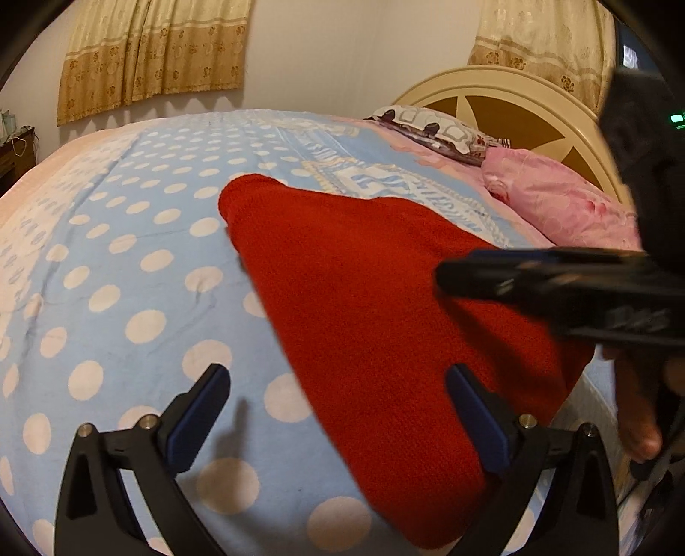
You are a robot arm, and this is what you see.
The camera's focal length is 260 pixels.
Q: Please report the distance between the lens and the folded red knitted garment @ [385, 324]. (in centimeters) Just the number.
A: 12.2
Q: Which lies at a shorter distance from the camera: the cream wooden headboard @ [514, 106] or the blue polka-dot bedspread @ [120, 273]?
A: blue polka-dot bedspread
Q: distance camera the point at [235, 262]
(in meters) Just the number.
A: 0.198
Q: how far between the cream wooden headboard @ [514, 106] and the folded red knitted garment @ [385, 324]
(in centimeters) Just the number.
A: 125.7
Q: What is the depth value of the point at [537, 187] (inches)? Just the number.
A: 17.4
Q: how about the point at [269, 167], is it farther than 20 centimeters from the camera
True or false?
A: true
